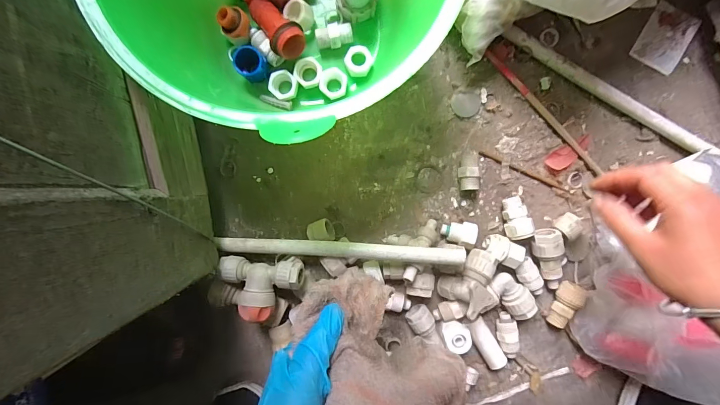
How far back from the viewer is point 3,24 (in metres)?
0.176

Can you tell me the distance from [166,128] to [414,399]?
0.292 m

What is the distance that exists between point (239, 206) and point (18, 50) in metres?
0.244

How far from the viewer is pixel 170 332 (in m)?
0.419

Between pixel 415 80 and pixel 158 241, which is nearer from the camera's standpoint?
pixel 158 241

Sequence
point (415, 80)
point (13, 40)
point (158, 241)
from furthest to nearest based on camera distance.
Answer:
point (415, 80), point (158, 241), point (13, 40)

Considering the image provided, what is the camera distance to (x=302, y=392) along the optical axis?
20.1 cm

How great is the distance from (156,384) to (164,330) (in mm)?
66

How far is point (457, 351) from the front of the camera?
0.375 meters

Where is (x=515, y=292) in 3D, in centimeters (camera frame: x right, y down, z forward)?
(17.5, 10.2, 38.8)

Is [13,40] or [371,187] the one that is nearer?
[13,40]

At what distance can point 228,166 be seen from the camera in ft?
1.315

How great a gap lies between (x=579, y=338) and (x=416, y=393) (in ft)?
0.939

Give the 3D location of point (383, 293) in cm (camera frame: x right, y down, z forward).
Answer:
(1.8, 7.1, 26.7)

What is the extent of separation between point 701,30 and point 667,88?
0.068m

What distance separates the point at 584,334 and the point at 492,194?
7.36 inches

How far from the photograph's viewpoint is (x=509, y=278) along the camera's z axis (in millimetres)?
389

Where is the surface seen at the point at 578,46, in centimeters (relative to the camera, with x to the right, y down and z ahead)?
(25.0, -17.9, 39.6)

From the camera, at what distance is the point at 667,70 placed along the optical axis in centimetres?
39.9

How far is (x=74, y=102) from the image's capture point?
0.214 m

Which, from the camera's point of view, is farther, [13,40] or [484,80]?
[484,80]

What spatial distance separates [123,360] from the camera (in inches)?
14.67

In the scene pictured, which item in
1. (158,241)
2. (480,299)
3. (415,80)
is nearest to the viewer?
(158,241)
